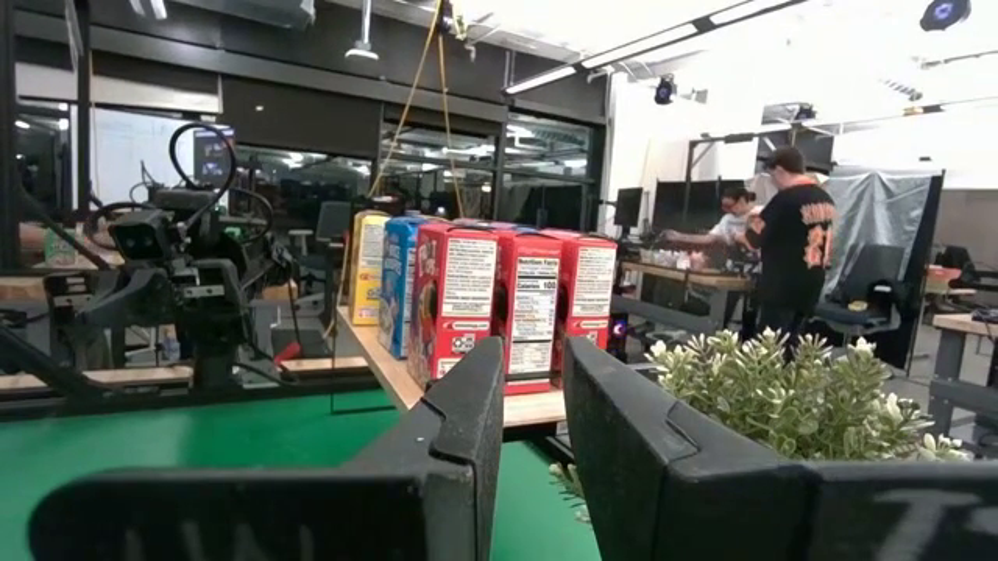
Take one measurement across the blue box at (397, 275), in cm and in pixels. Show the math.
Actual size: about 12.2 cm
Edge pixels: (387, 347), (407, 216)
Size in pixels = sqrt((407 - 387)^2 + (347 - 216)^2) = 133 px
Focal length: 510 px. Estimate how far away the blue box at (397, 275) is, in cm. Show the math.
Depth = focal length * actual size / size in pixels = 510 * 12.2 / 133 = 46.8 cm
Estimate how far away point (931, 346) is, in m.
4.03
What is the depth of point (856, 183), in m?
3.51
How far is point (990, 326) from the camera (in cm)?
207.0
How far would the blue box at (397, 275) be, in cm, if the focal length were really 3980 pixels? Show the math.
Depth = focal length * actual size / size in pixels = 3980 * 12.2 / 133 = 365.1 cm
